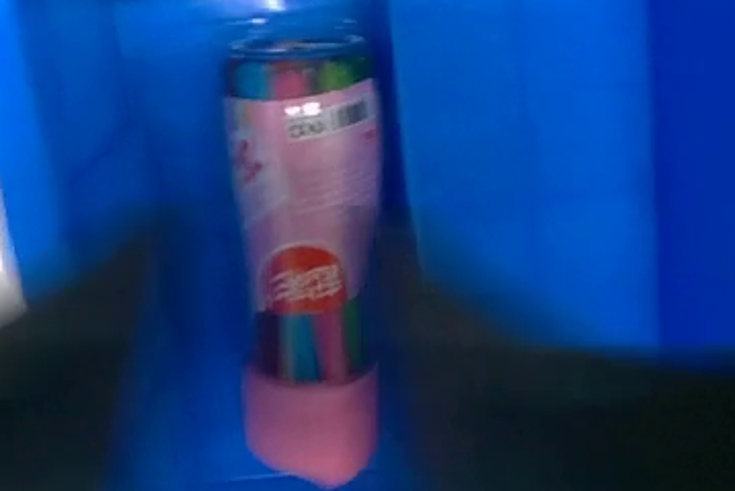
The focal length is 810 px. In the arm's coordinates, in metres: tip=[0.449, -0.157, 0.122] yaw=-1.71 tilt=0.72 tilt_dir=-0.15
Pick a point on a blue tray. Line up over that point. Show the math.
Blue tray: pixel (672, 56)
Spot straight below the gripper: (274, 158)
Error right in the image ~ 0.114 m
Error up in the image ~ 0.024 m
Image right, in the arm's axes = (cos(yaw), sin(yaw)) = (cos(-1.71), sin(-1.71)) = (-0.139, -0.990)
Image up, in the arm's axes = (-sin(yaw), cos(yaw)) = (0.990, -0.139)
Move = error right * image right + error up * image up = 0.114 * (-0.139, -0.990) + 0.024 * (0.990, -0.139) = (0.008, -0.116) m
Target = tip + move = (0.449, -0.157) + (0.008, -0.116) = (0.457, -0.273) m
Length of the move = sqrt(0.008**2 + (-0.116)**2) = 0.116 m
Lined up before moving (within 0.02 m)? 0.116 >= 0.02, so no
